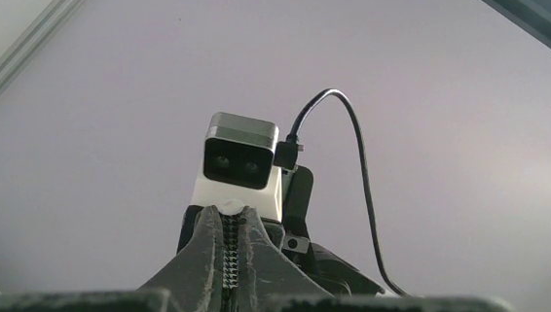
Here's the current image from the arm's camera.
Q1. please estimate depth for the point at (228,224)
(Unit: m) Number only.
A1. 0.128

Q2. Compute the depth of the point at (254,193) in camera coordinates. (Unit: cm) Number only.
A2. 26.0

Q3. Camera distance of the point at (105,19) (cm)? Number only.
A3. 77.1

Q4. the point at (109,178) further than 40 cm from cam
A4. Yes.

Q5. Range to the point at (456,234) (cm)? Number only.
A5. 71.8

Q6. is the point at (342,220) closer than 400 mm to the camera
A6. No.

